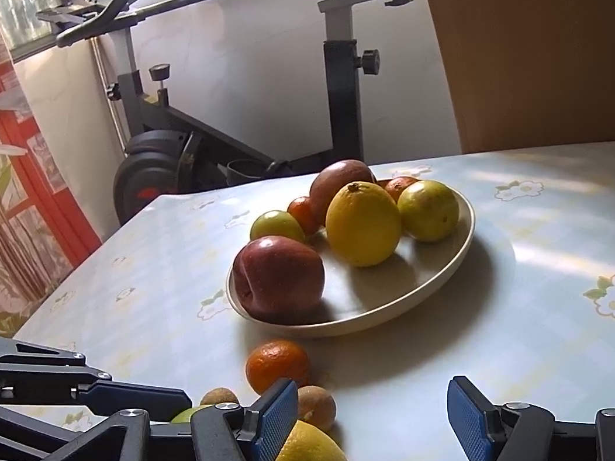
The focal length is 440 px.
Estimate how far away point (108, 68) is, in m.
1.15
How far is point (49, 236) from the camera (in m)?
0.76
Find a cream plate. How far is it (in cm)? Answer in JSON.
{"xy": [360, 298], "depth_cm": 30.4}
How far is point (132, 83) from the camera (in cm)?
89.7
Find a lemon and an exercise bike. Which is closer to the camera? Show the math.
Lemon: pixel (363, 221), depth ≈ 29.3 cm
Exercise bike: pixel (172, 150), depth ≈ 98.3 cm
Comparison: 29.3 < 98.3
Closer to the camera: lemon
